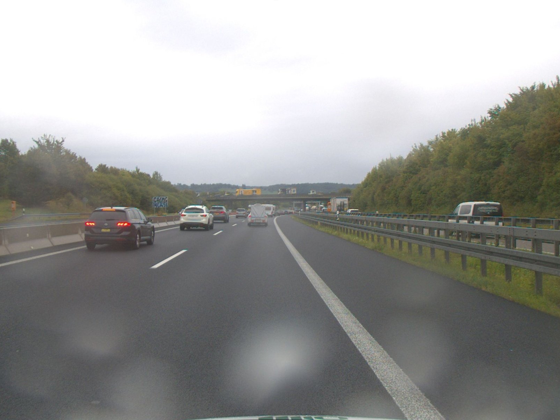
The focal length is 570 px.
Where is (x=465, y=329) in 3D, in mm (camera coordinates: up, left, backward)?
(-1475, -2396, -7343)

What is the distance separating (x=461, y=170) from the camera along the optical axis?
63801mm

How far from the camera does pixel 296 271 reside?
13812mm

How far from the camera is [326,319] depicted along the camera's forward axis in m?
7.79

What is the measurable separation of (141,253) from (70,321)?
11.1 metres

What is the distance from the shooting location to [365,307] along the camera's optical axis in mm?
8904

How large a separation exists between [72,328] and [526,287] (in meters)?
8.83

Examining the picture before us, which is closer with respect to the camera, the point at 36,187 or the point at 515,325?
the point at 515,325

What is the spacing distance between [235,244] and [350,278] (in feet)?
38.1

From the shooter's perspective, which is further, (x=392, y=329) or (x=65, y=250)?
(x=65, y=250)

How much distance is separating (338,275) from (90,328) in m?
7.03

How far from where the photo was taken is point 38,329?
706 centimetres

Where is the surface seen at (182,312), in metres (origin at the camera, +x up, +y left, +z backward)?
(-1.45, 1.45, -8.39)

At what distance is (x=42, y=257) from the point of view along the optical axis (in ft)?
55.1

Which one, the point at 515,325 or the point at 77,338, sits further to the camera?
the point at 515,325

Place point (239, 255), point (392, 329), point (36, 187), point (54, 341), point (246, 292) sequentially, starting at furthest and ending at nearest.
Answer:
point (36, 187)
point (239, 255)
point (246, 292)
point (392, 329)
point (54, 341)

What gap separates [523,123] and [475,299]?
171ft

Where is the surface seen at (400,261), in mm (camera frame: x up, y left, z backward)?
(-1458, -3557, -16688)

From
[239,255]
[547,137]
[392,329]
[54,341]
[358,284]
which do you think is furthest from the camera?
[547,137]

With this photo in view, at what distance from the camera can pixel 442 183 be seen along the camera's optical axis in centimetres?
7056

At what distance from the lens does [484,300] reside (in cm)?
980

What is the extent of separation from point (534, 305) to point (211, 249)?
12790 millimetres

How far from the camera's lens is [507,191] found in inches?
1957
